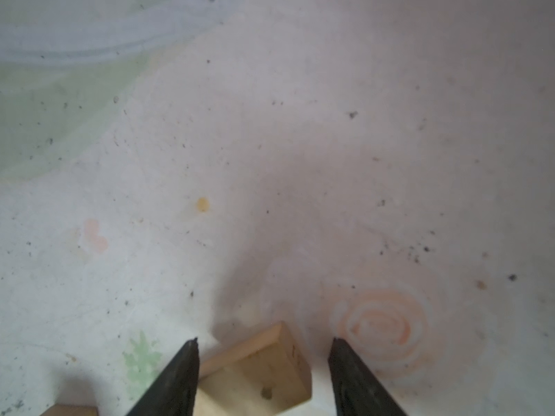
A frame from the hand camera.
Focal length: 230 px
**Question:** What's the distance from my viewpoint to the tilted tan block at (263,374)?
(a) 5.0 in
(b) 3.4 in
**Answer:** b

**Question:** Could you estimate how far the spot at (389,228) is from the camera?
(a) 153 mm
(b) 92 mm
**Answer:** b

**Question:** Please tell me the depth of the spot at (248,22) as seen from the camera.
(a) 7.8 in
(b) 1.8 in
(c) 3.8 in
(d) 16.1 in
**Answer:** c

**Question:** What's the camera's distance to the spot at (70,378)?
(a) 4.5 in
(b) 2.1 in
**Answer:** a

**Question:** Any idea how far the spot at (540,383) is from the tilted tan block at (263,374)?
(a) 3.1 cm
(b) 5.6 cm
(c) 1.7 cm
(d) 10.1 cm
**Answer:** d

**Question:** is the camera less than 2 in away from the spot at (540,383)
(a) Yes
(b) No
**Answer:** b

